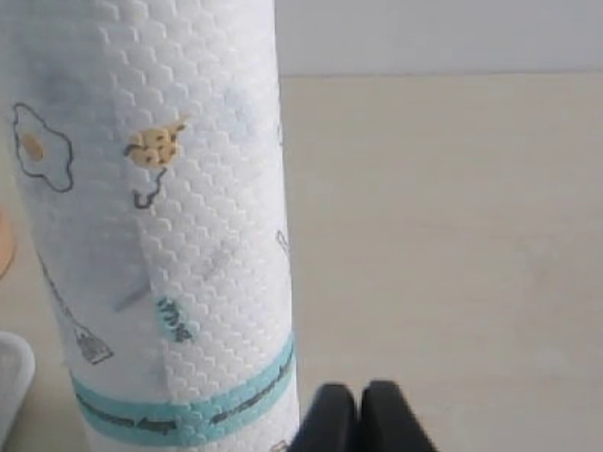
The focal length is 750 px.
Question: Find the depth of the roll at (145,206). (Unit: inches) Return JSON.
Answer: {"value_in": 8.3}

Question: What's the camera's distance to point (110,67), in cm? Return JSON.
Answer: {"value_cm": 19.0}

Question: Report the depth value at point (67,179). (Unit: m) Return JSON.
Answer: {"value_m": 0.210}

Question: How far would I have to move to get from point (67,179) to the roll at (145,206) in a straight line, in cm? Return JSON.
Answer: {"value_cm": 2.1}

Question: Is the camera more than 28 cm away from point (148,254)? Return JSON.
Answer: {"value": false}

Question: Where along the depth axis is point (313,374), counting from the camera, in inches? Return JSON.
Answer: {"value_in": 14.4}

